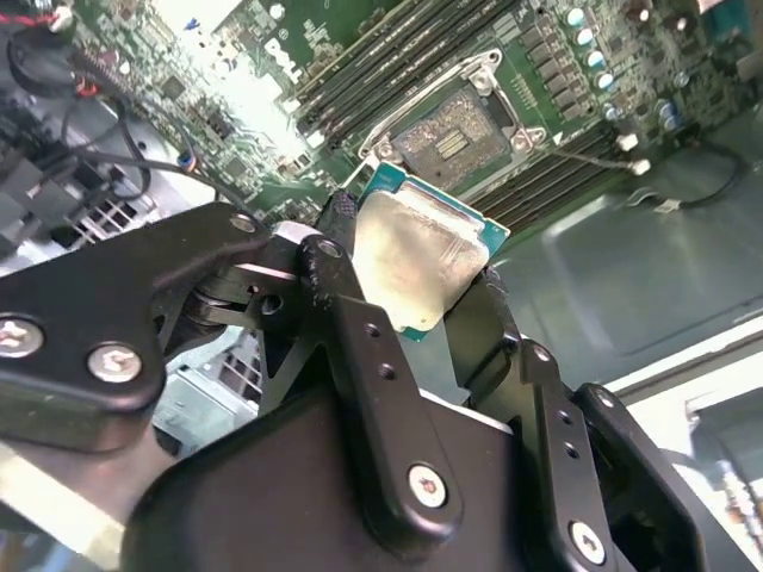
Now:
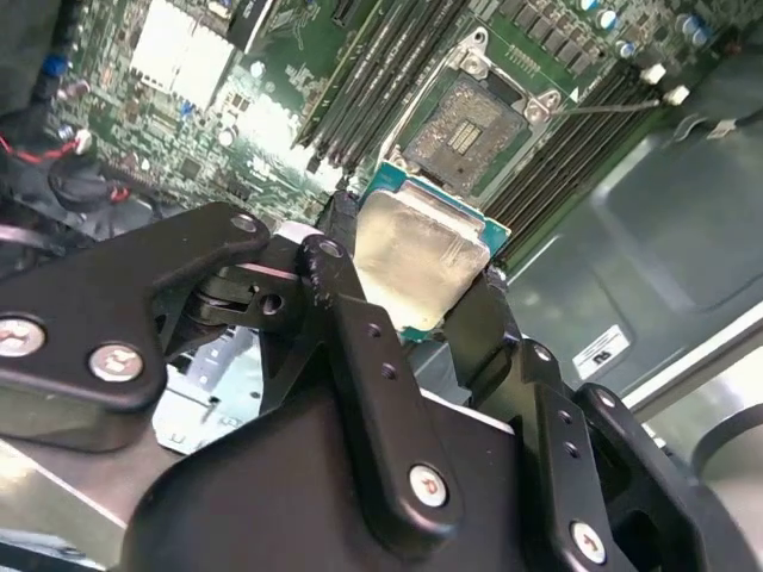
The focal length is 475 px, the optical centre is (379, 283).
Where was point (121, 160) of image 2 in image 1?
[98, 54]
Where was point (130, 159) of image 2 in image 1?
[110, 56]
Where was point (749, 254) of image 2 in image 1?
[666, 316]
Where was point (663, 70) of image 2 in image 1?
[636, 141]
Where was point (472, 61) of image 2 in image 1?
[481, 77]
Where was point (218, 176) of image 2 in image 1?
[201, 106]
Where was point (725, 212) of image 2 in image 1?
[655, 277]
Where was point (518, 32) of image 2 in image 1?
[527, 65]
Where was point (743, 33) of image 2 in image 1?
[703, 131]
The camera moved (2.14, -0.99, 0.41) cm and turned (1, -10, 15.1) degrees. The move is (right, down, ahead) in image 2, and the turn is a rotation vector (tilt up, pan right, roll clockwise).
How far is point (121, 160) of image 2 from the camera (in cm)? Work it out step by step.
In image 1: (98, 54)
Lens distortion: small
Corrected for the turn = (98, 54) rotated by (-1, 10, -15.1) degrees = (159, 147)
Shift in x = 159 − 121 = 38 px
Pixels from centre = 159 − 379 = -220 px
Depth = (focal length × move right − pixels from centre × move ahead) / shift = (475 × 2.14 − (-220) × 0.41) / 38 = (1016.5 − (-90.2)) / 38 = 1106.7 / 38 = 29.1 cm
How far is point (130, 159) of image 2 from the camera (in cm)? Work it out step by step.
In image 1: (110, 56)
Lens distortion: small
Corrected for the turn = (110, 56) rotated by (-1, 10, -15.1) degrees = (168, 145)
Shift in x = 168 − 130 = 38 px
Pixels from centre = 168 − 379 = -211 px
Depth = (focal length × move right − pixels from centre × move ahead) / shift = (475 × 2.14 − (-211) × 0.41) / 38 = (1016.5 − (-86.51)) / 38 = 1103.01 / 38 = 29.0 cm
